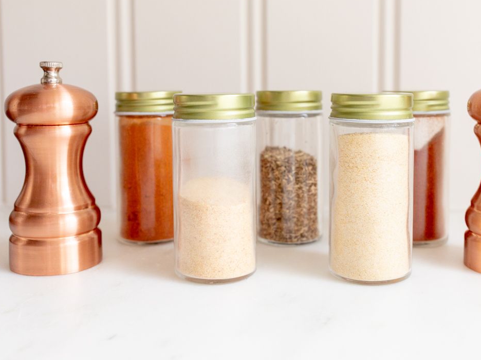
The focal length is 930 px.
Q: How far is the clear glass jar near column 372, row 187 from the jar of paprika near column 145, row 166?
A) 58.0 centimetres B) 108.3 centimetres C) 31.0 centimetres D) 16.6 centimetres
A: D
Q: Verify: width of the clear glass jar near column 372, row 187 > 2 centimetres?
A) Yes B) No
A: A
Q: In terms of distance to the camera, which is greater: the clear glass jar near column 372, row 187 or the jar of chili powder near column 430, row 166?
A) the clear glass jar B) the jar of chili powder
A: B
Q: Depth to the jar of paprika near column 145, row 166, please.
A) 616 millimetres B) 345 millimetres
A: A
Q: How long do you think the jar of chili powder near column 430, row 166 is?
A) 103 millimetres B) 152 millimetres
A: A
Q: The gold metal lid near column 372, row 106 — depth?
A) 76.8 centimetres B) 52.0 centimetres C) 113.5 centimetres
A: B
